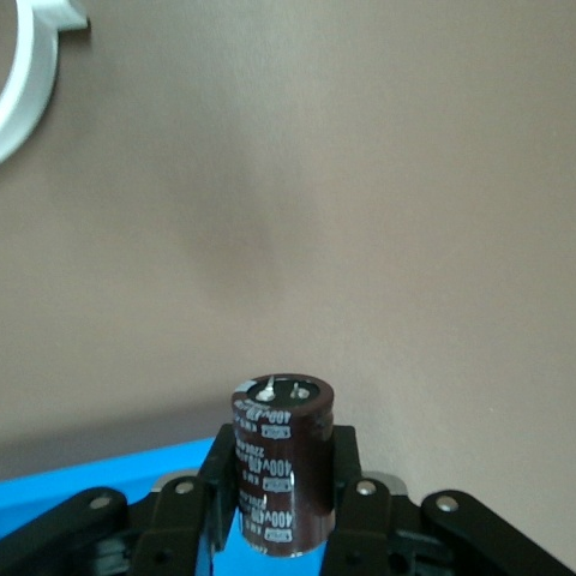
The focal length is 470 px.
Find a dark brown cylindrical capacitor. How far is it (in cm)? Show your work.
Location: (281, 463)
Edges: (237, 465), (333, 465)
Size in the image = 333 - 237 = 96 px
Actual size: about 2.8 cm
Depth = focal length * actual size / size in the image = 470 * 2.8 / 96 = 13.7 cm
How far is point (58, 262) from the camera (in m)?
0.273
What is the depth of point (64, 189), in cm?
26.9
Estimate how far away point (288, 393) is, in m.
0.139
